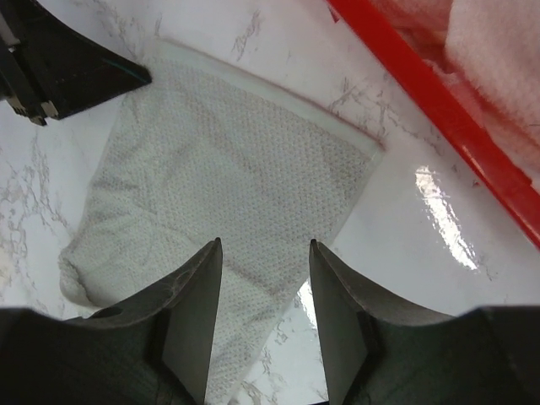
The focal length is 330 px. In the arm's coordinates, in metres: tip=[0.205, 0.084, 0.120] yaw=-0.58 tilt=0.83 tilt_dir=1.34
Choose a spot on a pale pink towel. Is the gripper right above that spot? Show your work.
Pale pink towel: at (481, 44)
Where the gripper would land: (317, 216)
Offset right in the image ≈ 0.089 m
Offset up in the image ≈ 0.092 m
Image right, in the arm's axes = (cos(yaw), sin(yaw)) = (cos(-0.58), sin(-0.58)) = (0.836, -0.548)
Image up, in the arm's axes = (-sin(yaw), cos(yaw)) = (0.548, 0.836)
Move = offset right × image right + offset up × image up = 0.089 × (0.836, -0.548) + 0.092 × (0.548, 0.836) = (0.125, 0.028) m
New position = tip + move = (0.205, 0.084) + (0.125, 0.028) = (0.330, 0.112) m
Length of the move = √(0.125² + 0.028²) = 0.128 m
Lined up (within 0.02 m)? 0.128 ≥ 0.02, so no
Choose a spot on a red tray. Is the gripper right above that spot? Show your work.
Red tray: at (507, 181)
Where the gripper would land: (317, 216)
Offset right in the image ≈ 0.102 m
Offset up in the image ≈ 0.030 m
Image right, in the arm's axes = (cos(yaw), sin(yaw)) = (cos(-0.58), sin(-0.58)) = (0.836, -0.548)
Image up, in the arm's axes = (-sin(yaw), cos(yaw)) = (0.548, 0.836)
Move = offset right × image right + offset up × image up = 0.102 × (0.836, -0.548) + 0.030 × (0.548, 0.836) = (0.102, -0.031) m
New position = tip + move = (0.205, 0.084) + (0.102, -0.031) = (0.307, 0.053) m
Length of the move = √(0.102² + (-0.031)²) = 0.107 m
Lined up (within 0.02 m)? 0.107 ≥ 0.02, so no
